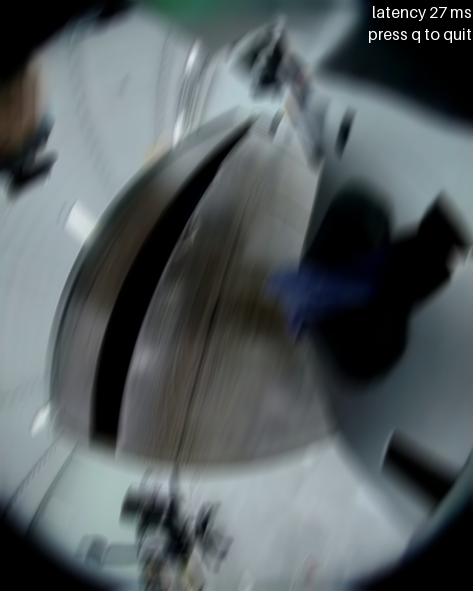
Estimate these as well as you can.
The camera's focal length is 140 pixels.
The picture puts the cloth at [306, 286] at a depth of 0.079 m.
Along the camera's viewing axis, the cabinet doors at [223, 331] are 0.132 m out.
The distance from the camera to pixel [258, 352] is 0.140 m.
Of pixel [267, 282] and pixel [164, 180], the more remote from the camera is pixel [164, 180].
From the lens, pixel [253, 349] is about 0.139 m away.
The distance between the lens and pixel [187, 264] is 0.133 m.
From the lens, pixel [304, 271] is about 0.082 m away.
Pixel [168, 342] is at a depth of 0.113 m.
